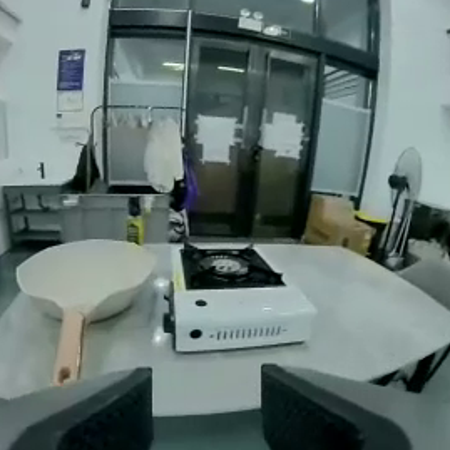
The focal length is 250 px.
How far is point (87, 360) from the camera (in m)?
0.389
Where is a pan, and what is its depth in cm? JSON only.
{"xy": [82, 280], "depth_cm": 60.7}
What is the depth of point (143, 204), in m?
2.330
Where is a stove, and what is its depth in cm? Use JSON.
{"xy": [231, 298], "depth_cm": 45.9}
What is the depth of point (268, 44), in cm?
259.4
